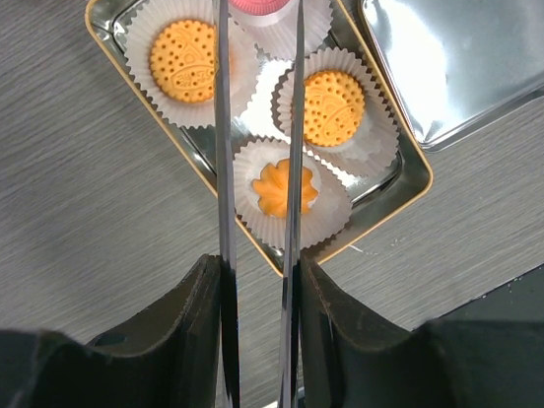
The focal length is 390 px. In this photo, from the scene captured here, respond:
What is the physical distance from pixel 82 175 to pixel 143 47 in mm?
98

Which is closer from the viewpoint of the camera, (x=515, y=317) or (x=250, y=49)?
(x=250, y=49)

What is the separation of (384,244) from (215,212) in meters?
0.13

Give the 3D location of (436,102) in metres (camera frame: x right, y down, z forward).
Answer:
(0.114, -0.071, 0.270)

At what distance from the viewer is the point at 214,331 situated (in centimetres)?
10.9

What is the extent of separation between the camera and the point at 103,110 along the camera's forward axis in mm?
251

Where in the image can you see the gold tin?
(176, 138)

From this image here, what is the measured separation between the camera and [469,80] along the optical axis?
0.882 ft

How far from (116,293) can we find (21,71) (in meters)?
0.16

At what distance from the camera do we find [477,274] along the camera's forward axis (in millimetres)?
317

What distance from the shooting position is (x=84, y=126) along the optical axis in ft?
0.83

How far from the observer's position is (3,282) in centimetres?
27.7

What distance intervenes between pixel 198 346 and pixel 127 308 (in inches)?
9.29

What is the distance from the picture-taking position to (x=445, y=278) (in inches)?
12.40

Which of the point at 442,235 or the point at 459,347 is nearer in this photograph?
the point at 459,347

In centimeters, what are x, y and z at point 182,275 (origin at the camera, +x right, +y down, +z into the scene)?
(-6.8, 5.4, 29.0)

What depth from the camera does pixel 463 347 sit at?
1.30 inches

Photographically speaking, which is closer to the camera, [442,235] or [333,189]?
[333,189]
